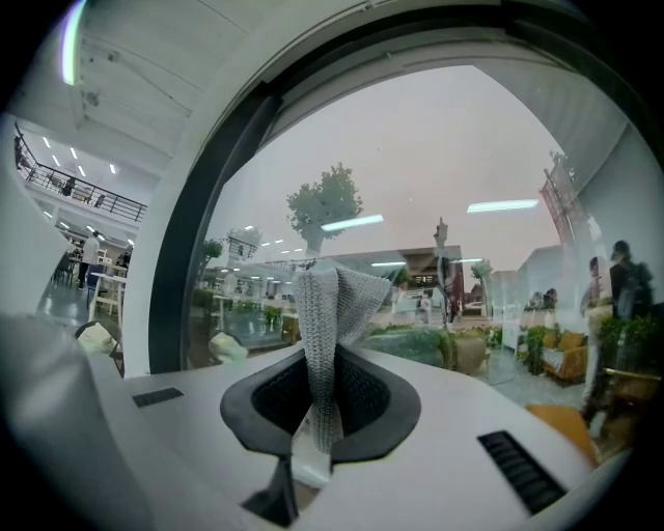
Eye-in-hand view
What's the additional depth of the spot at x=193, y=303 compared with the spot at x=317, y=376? 34.1 cm
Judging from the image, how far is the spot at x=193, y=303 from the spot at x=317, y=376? 65.5 cm
